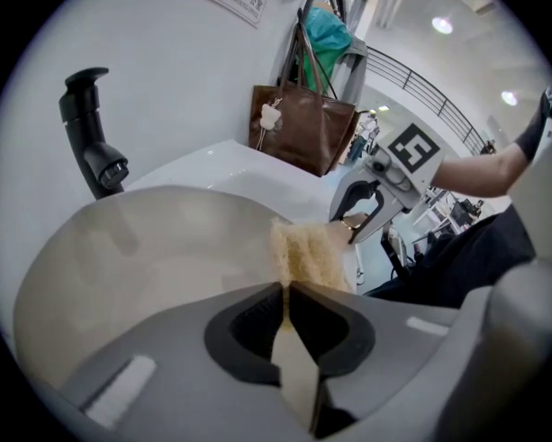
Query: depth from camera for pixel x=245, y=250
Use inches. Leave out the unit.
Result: 7.4
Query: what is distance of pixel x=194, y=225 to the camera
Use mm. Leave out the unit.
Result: 177
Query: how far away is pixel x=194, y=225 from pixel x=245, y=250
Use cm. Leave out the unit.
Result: 8.0
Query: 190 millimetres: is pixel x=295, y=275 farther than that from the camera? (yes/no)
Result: no
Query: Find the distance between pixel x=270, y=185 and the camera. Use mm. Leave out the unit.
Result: 298
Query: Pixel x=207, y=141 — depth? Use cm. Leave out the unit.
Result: 32.6
